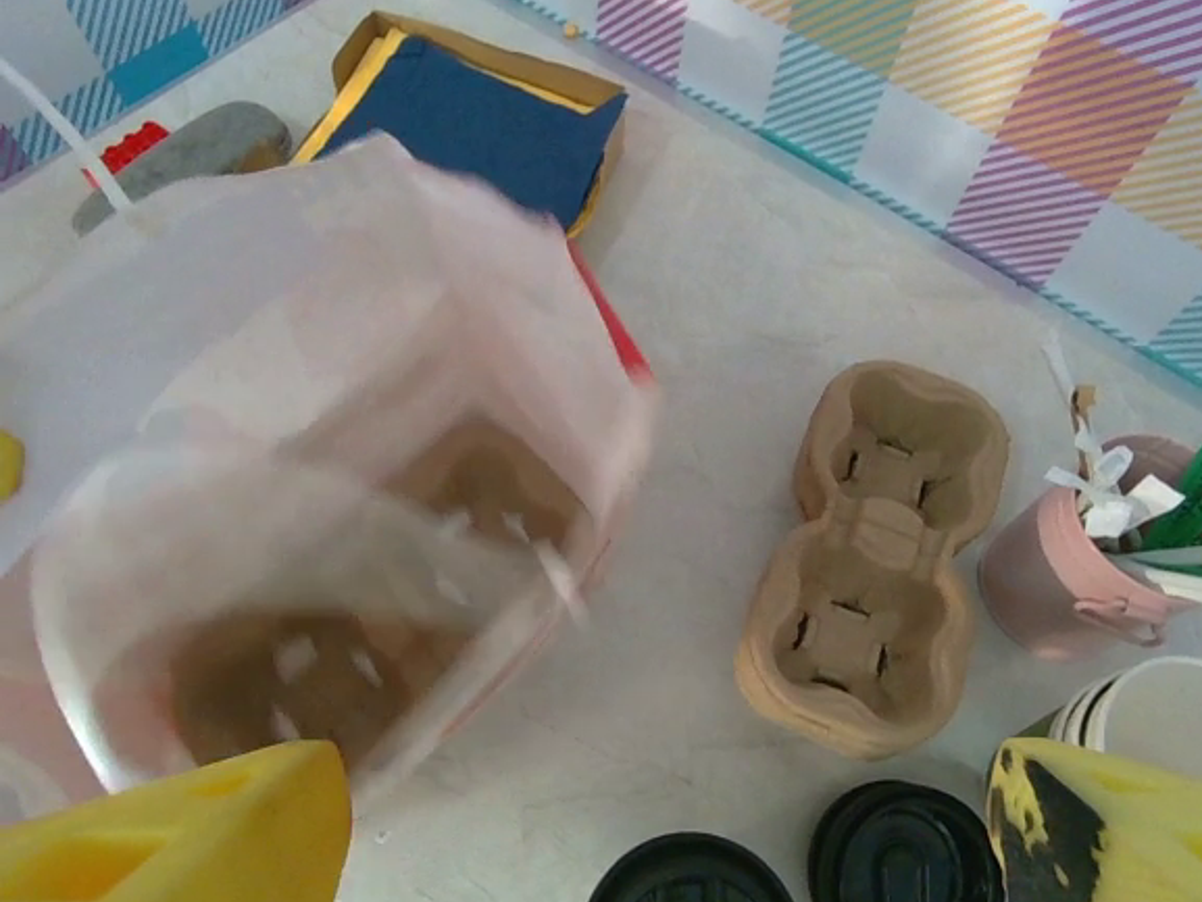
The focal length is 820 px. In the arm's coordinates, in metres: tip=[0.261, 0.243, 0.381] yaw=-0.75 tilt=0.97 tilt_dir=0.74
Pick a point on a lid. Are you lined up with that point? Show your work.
Lid: pixel (692, 898)
Spot straight below the gripper: (595, 885)
Offset right in the picture ≈ 0.036 m
Offset up in the picture ≈ -0.006 m
Picture right, in the arm's axes = (cos(yaw), sin(yaw)) = (cos(-0.75), sin(-0.75)) = (0.732, -0.682)
Picture up, in the arm's axes = (-sin(yaw), cos(yaw)) = (0.682, 0.732)
Move = offset right · picture right + offset up · picture up = 0.036 · (0.732, -0.682) + (-0.006) · (0.682, 0.732) = (0.022, -0.029) m
Goal = tip + move = (0.261, 0.243) + (0.022, -0.029) = (0.283, 0.214) m
Distance to move = √(0.022² + (-0.029)²) = 0.036 m
Lined up (within 0.02 m)? 0.036 ≥ 0.02, so no
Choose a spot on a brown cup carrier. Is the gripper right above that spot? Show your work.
Brown cup carrier: pixel (855, 653)
Spot straight below the gripper: (595, 885)
Offset right in the picture ≈ 0.137 m
Offset up in the picture ≈ 0.114 m
Picture right, in the arm's axes = (cos(yaw), sin(yaw)) = (cos(-0.75), sin(-0.75)) = (0.732, -0.682)
Picture up, in the arm's axes = (-sin(yaw), cos(yaw)) = (0.682, 0.732)
Move = offset right · picture right + offset up · picture up = 0.137 · (0.732, -0.682) + 0.114 · (0.682, 0.732) = (0.178, -0.010) m
Goal = tip + move = (0.261, 0.243) + (0.178, -0.010) = (0.439, 0.233) m
Distance to move = √(0.178² + (-0.010)²) = 0.178 m
Lined up (within 0.02 m)? 0.178 ≥ 0.02, so no
